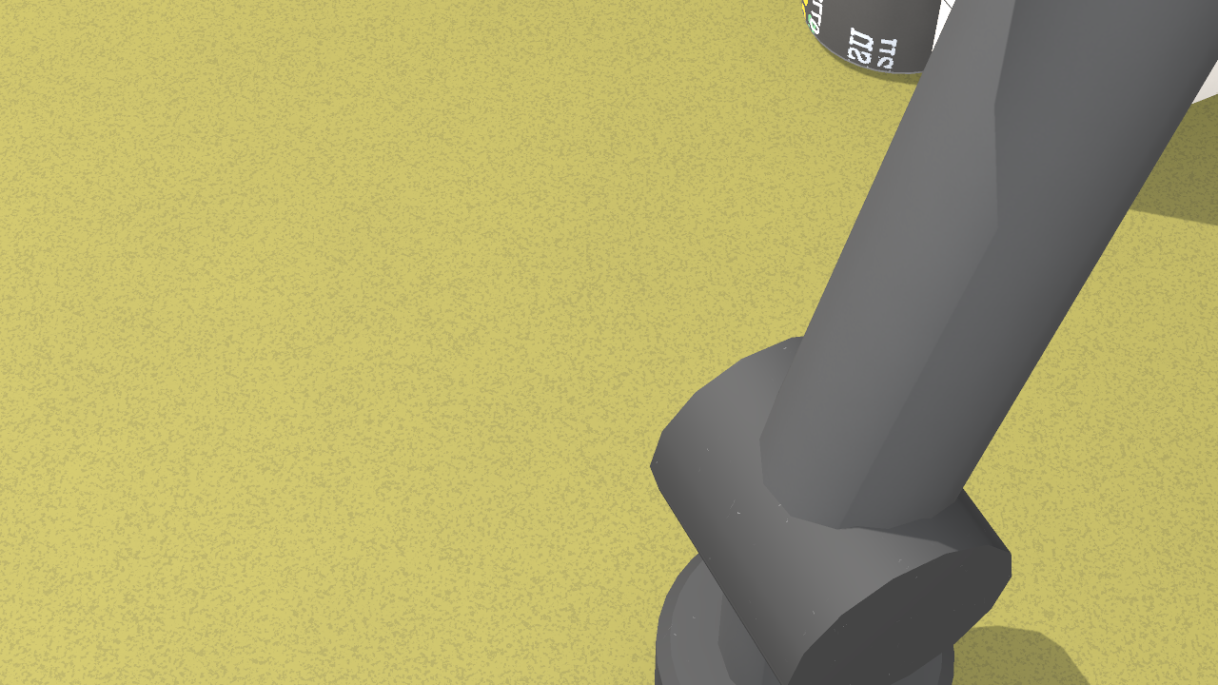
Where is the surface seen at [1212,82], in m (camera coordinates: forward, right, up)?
(0.693, 0.226, 0.098)

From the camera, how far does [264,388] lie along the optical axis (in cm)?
62.4

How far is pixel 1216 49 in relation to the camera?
344 mm

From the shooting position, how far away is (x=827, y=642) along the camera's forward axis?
0.439 metres

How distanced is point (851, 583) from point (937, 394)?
0.184 ft

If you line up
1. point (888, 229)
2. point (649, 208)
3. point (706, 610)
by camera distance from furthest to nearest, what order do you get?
point (649, 208) → point (706, 610) → point (888, 229)

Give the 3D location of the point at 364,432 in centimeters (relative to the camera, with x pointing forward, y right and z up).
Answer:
(61.4, -8.1, -3.0)

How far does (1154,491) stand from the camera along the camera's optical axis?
0.599m

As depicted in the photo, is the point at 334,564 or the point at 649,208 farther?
the point at 649,208

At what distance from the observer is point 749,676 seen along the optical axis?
0.510m

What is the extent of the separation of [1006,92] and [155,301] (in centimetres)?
38.0

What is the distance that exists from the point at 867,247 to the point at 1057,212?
0.154ft

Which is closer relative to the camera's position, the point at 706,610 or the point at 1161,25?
the point at 1161,25

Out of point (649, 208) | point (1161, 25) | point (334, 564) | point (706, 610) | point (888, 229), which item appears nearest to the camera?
point (1161, 25)

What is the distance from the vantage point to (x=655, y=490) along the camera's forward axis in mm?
600

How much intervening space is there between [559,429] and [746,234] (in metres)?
0.106

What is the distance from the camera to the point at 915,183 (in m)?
0.376

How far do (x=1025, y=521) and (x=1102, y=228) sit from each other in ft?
0.779

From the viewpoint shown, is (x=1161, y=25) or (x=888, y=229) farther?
(x=888, y=229)

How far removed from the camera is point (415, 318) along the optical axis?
64.2 cm

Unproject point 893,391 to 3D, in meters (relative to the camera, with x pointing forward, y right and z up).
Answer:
(0.405, 0.062, -0.011)

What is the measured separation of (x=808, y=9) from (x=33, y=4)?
30.6cm

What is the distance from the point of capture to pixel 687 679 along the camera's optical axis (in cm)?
52.2
